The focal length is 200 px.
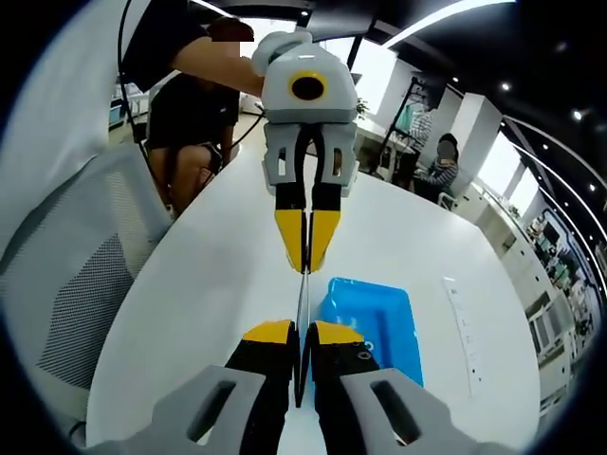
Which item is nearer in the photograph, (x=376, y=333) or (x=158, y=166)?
(x=376, y=333)

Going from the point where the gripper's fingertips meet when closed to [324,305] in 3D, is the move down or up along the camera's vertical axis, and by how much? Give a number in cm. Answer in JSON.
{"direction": "down", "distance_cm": 3.4}

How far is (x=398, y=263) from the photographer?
37.6cm

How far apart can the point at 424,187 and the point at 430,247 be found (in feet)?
5.479

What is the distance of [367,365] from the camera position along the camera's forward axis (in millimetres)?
62

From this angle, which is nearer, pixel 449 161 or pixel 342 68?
pixel 342 68

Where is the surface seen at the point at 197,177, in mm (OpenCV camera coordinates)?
(-413, -208, 675)

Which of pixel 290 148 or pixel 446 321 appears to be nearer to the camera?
pixel 290 148

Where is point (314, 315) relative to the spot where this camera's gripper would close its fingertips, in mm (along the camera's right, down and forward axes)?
(9, 50, 125)

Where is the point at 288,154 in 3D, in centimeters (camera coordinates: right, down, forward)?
(-1.3, -6.2, 15.3)

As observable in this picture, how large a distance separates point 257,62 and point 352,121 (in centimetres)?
9.7

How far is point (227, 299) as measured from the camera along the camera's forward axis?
0.232m

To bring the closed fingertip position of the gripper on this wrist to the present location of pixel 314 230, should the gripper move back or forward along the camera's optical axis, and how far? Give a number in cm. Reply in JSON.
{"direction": "forward", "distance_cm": 1.9}

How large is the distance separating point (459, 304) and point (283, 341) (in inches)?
17.77

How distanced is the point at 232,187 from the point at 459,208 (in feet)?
11.466

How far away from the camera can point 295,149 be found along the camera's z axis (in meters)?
0.156

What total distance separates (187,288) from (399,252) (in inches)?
16.05

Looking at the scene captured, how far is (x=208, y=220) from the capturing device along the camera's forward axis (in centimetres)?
32.2

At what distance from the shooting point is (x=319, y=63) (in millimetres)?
99

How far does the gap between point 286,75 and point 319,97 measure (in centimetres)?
2.9

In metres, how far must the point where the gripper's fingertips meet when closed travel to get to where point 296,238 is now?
0.061

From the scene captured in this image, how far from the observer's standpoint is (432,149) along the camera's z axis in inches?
128.39

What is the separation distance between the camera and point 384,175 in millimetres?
2178

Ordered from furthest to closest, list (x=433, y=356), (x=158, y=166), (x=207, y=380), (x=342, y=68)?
(x=158, y=166) > (x=433, y=356) > (x=342, y=68) > (x=207, y=380)

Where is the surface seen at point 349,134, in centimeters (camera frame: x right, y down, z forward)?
(3.8, -8.2, 15.2)

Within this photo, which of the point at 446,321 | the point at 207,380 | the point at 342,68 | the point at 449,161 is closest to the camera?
the point at 207,380

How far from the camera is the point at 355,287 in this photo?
24.5 cm
